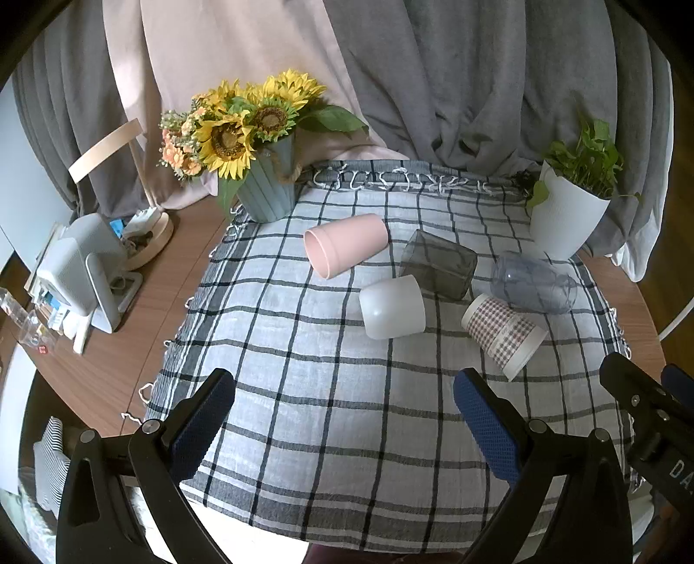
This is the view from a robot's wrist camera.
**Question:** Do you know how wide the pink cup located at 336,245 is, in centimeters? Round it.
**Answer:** About 7 centimeters.

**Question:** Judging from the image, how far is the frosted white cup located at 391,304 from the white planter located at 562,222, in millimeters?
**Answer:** About 339 millimeters.

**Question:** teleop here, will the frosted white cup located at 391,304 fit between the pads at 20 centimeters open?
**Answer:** Yes.

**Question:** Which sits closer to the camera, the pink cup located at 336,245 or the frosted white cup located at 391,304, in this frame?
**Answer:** The frosted white cup.

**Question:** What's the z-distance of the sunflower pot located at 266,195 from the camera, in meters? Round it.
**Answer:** About 0.43 meters.

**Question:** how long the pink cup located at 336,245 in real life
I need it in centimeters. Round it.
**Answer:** About 12 centimeters.

